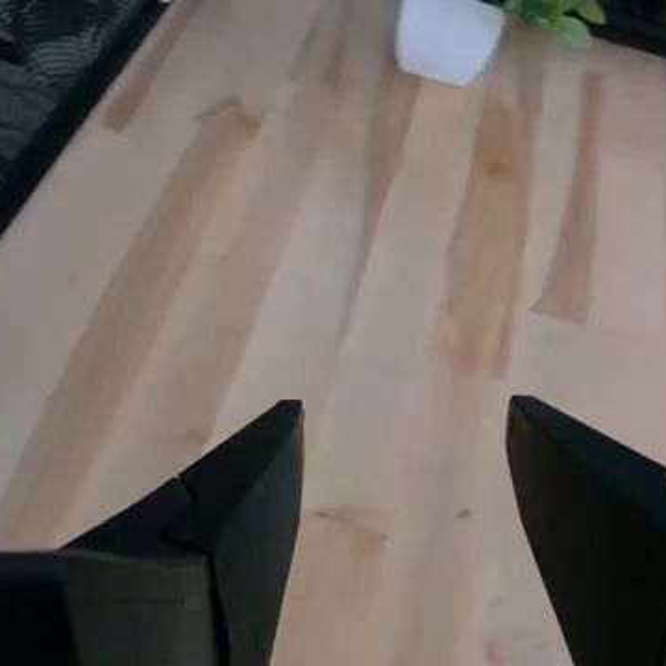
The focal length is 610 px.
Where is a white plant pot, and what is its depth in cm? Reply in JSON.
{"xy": [448, 28], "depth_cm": 38.4}
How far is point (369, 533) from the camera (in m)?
0.268
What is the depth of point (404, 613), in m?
0.254
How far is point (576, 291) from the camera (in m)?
0.353
